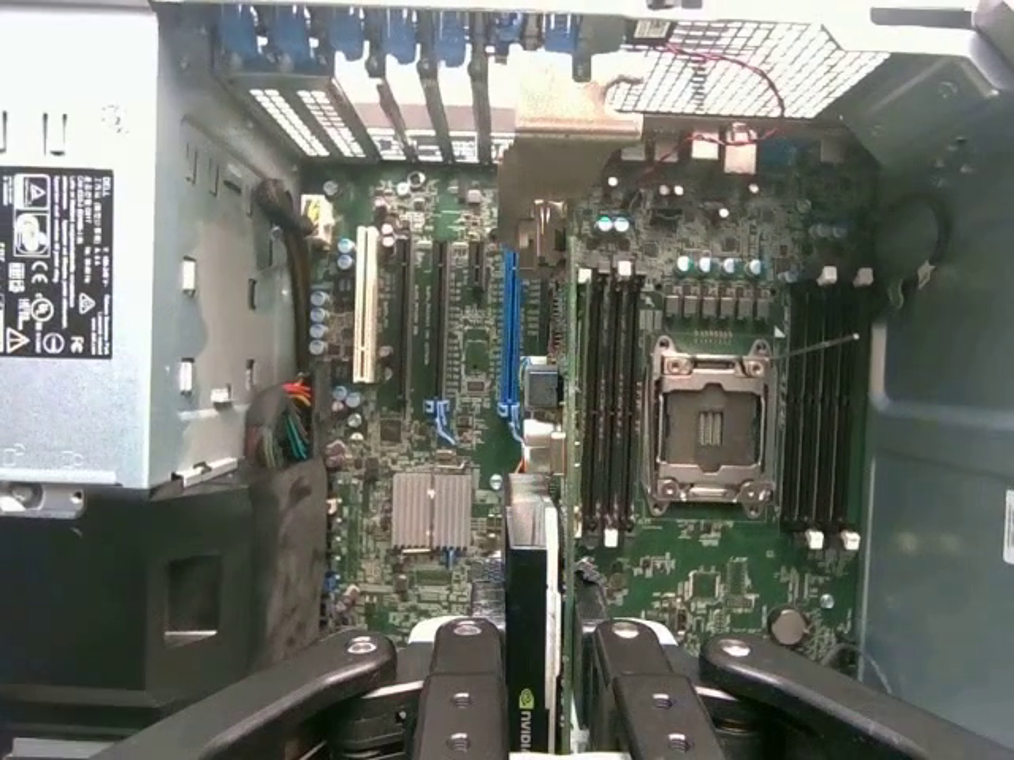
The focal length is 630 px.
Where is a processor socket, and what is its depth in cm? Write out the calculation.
Location: (713, 402)
Edges: (709, 501), (714, 355)
Span in the image = √((714 - 709)² + (501 - 355)²) = 146 px
Physical span ≈ 8.3 cm
Distance from the camera = focal length × physical span / span in the image = 630 × 8.3 / 146 = 35.8 cm
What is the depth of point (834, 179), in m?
0.35
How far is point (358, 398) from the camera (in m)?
0.35
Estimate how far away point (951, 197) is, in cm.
29.5
